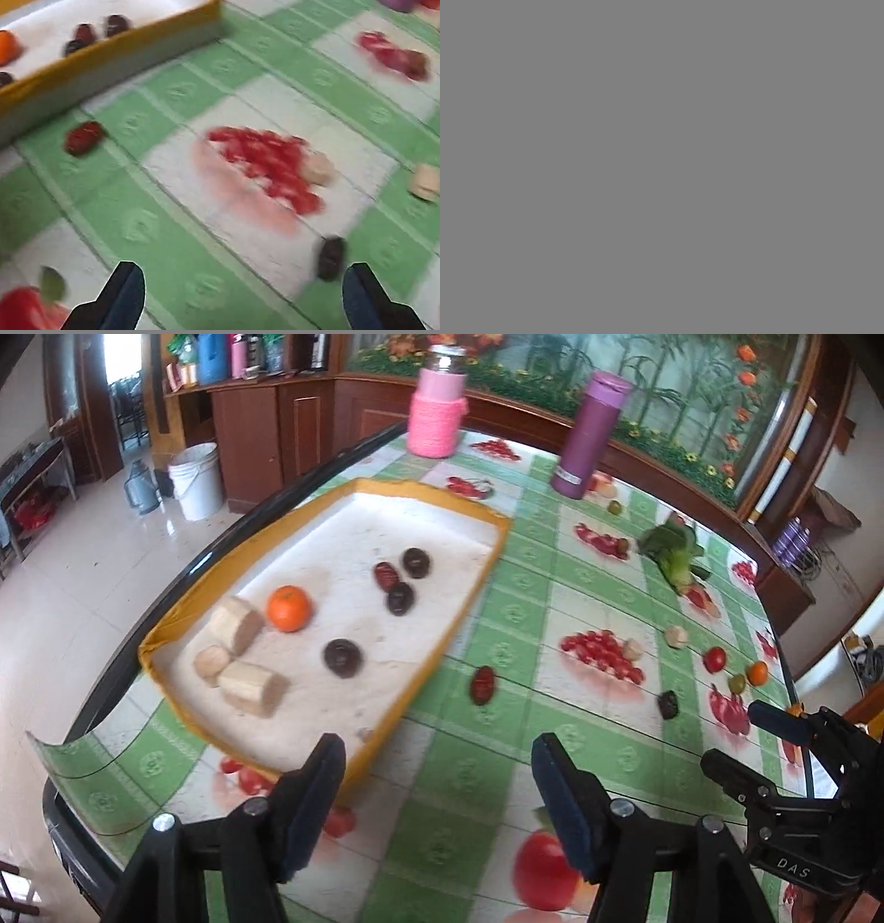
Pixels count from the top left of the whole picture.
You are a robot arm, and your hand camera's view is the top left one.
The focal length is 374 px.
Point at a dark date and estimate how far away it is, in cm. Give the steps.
Position in the image: (332, 257)
Endpoints: (327, 282), (334, 234)
Apparent span = √((334 − 327)² + (282 − 234)²) = 49 px
Real span ≈ 2.8 cm
Distance from the camera = focal length × real span ÷ apparent span = 374 × 2.8 ÷ 49 = 21.4 cm
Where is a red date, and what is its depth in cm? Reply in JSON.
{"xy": [84, 138], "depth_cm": 23.7}
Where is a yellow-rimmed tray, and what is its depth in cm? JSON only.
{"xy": [62, 107], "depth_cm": 25.6}
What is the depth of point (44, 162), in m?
0.236
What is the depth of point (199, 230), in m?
0.222
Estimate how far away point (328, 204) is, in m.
0.241
